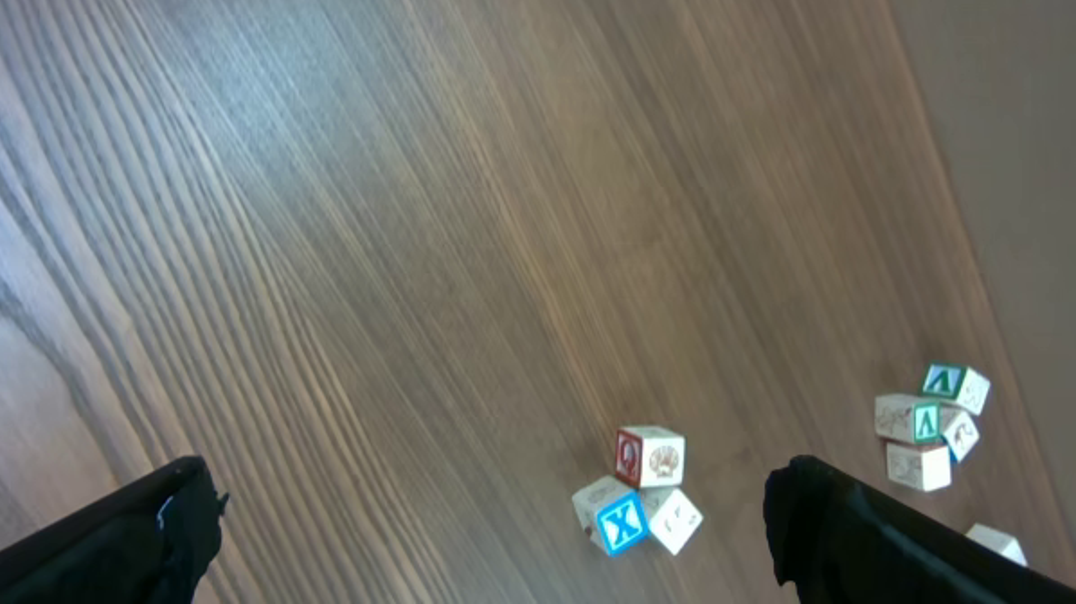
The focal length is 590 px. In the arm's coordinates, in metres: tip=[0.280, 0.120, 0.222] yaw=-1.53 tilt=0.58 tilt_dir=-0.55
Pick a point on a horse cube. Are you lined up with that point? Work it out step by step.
Horse cube: at (610, 511)
Spot straight below the gripper: (349, 349)
Gap right in the image ≈ 0.146 m
Gap up in the image ≈ -0.096 m
Image right, in the arm's axes = (cos(yaw), sin(yaw)) = (cos(-1.53), sin(-1.53)) = (0.041, -0.999)
Image up, in the arm's axes = (-sin(yaw), cos(yaw)) = (0.999, 0.041)
Move = gap right × image right + gap up × image up = 0.146 × (0.041, -0.999) + (-0.096) × (0.999, 0.041) = (-0.090, -0.150) m
New position = tip + move = (0.280, 0.120) + (-0.090, -0.150) = (0.190, -0.030) m
Distance to move = √((-0.090)² + (-0.150)²) = 0.175 m
Lined up (within 0.02 m)? 0.175 ≥ 0.02, so no
